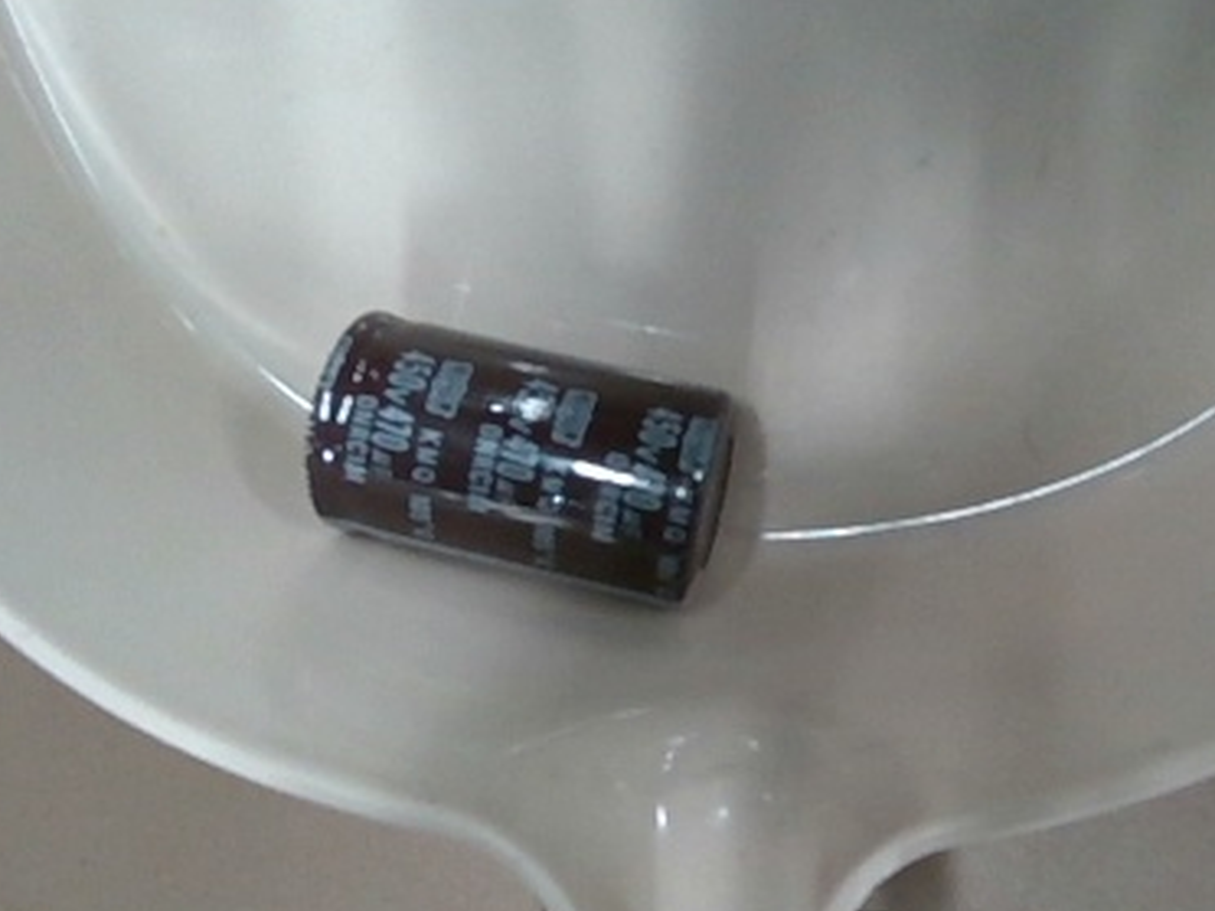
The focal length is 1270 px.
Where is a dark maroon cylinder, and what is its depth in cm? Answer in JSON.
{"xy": [524, 462], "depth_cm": 16.9}
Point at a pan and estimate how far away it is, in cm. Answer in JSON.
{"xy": [883, 112], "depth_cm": 17.4}
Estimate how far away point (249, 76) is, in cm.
17.8
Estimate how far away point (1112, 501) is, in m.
0.180
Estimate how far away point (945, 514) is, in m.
0.188
